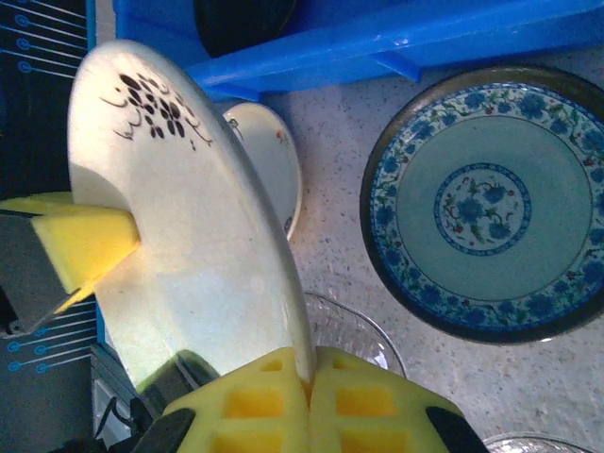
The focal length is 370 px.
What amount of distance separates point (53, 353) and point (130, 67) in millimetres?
785

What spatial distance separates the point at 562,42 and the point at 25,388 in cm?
89.1

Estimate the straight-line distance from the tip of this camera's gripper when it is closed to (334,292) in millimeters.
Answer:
207

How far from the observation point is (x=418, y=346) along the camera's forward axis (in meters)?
0.250

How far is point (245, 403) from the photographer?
7.1cm

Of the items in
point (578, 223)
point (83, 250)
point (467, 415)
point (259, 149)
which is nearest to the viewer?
point (83, 250)

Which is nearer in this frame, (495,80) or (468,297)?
(495,80)

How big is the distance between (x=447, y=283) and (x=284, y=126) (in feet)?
0.568

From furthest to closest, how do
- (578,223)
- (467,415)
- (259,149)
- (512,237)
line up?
(259,149)
(467,415)
(512,237)
(578,223)

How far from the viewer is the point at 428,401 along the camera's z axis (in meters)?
0.064

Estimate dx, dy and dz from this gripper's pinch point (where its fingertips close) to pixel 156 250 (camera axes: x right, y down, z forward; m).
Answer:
(-0.065, -0.026, 0.065)

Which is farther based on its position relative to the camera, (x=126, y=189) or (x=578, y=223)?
(x=578, y=223)

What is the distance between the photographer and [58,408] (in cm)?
71.6

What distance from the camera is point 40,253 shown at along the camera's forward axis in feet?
0.489

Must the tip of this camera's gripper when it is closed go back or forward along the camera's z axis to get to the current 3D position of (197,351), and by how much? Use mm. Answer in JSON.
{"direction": "forward", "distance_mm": 57}

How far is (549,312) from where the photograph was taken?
18.6 centimetres

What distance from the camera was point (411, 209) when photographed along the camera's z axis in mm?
243

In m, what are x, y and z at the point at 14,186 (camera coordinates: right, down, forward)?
(-0.495, -0.075, 0.627)

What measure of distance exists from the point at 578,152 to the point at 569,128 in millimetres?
12

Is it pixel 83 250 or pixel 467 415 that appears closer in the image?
pixel 83 250

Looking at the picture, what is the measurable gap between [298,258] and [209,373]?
0.184 meters

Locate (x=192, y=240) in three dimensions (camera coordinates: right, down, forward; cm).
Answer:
(-4.1, 0.4, 13.6)

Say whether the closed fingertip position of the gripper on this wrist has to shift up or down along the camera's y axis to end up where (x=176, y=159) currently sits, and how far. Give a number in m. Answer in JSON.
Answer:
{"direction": "up", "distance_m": 0.058}

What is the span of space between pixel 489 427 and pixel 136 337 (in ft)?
0.686

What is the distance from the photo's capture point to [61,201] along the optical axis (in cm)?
17.3

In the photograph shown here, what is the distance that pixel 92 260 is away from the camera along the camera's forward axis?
0.156 meters

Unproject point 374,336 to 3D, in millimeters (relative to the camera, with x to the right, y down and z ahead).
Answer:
(53, 79, 274)
